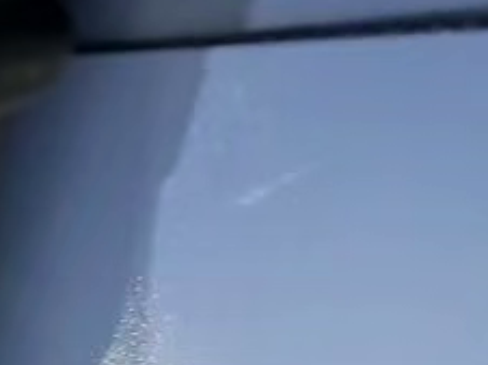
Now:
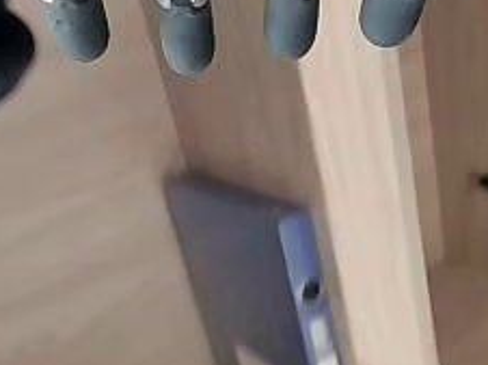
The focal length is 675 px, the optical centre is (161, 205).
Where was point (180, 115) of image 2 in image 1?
out of view
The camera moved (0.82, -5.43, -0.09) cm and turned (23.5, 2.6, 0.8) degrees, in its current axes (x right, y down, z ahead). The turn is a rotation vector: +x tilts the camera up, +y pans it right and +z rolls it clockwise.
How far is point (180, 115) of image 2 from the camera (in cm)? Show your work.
Same point in image 1: out of view, so can't triangulate
Depth: about 72.4 cm
